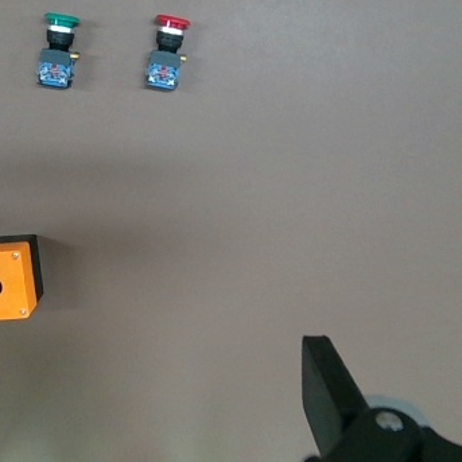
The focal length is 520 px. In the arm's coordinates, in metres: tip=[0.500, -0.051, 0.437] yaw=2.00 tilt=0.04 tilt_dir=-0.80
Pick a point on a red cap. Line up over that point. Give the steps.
Red cap: at (170, 20)
Spot straight below the gripper: (184, 159)
Gap right in the image ≈ -0.012 m
Gap up in the image ≈ 0.153 m
Image right, in the arm's axes = (cos(yaw), sin(yaw)) = (cos(2.00), sin(2.00)) = (-0.416, 0.909)
Image up, in the arm's axes = (-sin(yaw), cos(yaw)) = (-0.909, -0.416)
Move = gap right * image right + gap up * image up = -0.012 * (-0.416, 0.909) + 0.153 * (-0.909, -0.416) = (-0.134, -0.075) m
Target = tip + move = (0.500, -0.051) + (-0.134, -0.075) = (0.366, -0.126) m
Distance to move = sqrt((-0.134)^2 + (-0.075)^2) = 0.154 m
Lined up before moving (within 0.02 m)? 0.154 >= 0.02, so no
